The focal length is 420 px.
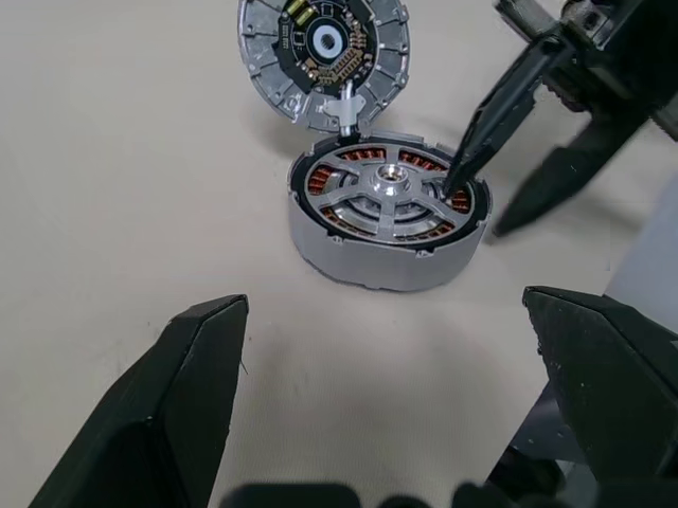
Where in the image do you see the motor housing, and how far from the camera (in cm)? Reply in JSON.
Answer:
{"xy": [360, 251], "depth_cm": 16.1}

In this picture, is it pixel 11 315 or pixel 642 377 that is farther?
pixel 11 315

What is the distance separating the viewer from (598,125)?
17.4 cm

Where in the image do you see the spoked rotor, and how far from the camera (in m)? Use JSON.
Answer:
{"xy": [387, 191], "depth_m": 0.177}

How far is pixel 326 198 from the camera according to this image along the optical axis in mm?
174

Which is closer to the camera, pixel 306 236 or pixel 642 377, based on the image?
pixel 642 377

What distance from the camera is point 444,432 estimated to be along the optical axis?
0.14m

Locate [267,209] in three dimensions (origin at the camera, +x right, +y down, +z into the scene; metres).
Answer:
(-0.034, -0.022, 0.198)

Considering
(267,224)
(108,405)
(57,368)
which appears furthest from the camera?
(267,224)

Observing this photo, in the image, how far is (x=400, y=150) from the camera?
0.20m

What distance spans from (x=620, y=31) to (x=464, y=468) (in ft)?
0.54

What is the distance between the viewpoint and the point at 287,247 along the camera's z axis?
185mm

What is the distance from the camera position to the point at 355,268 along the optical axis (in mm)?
168

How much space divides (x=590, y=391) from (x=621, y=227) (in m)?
0.18

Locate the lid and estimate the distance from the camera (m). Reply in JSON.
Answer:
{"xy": [323, 49], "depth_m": 0.193}

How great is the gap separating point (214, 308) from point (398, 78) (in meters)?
0.16

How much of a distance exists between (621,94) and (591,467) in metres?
0.15

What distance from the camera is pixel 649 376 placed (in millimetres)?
64

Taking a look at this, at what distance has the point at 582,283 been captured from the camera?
190 mm

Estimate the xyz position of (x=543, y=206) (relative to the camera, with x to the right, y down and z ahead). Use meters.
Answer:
(0.088, -0.021, 0.179)
